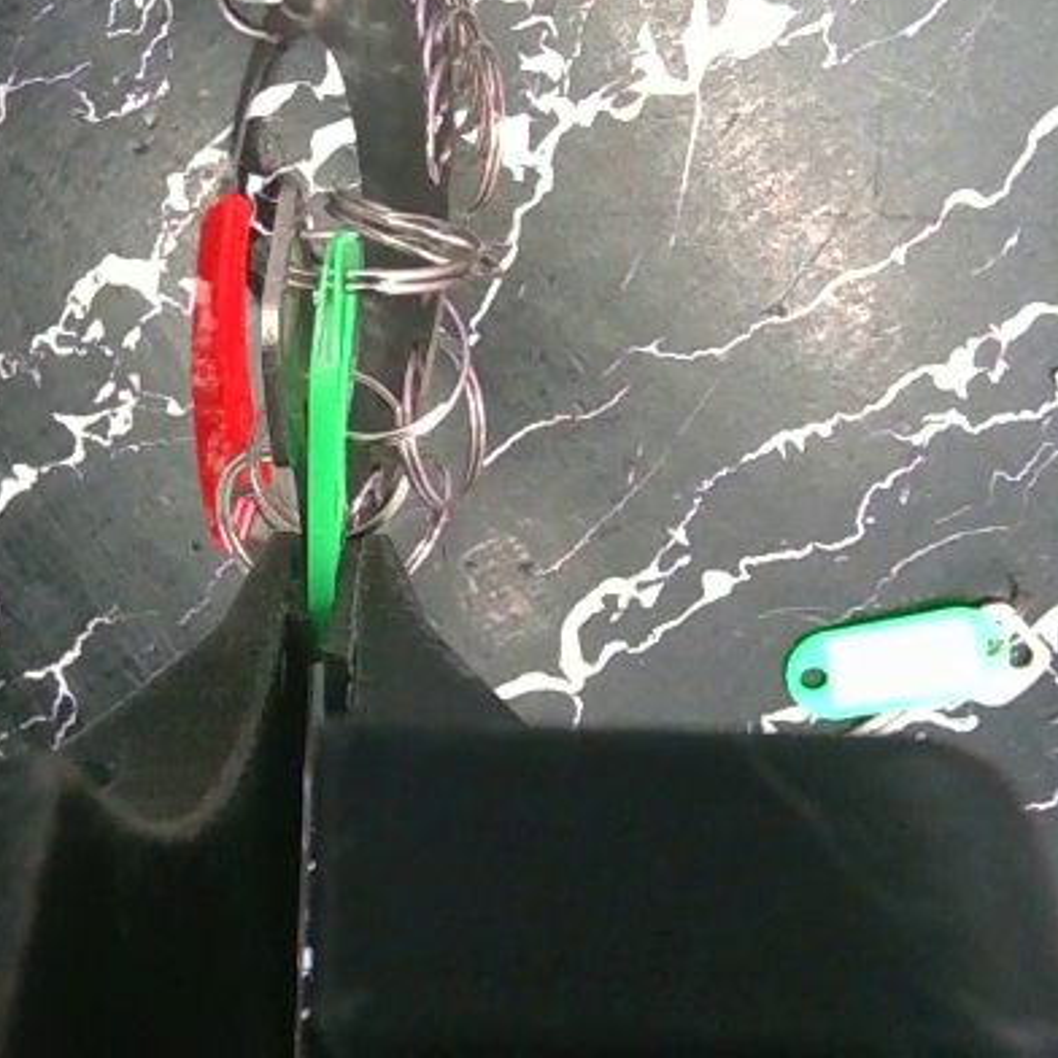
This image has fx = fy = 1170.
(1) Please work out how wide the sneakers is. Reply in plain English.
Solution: The camera can't see the sneakers from here.
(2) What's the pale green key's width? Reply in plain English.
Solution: Best guess: 0.9 inches.
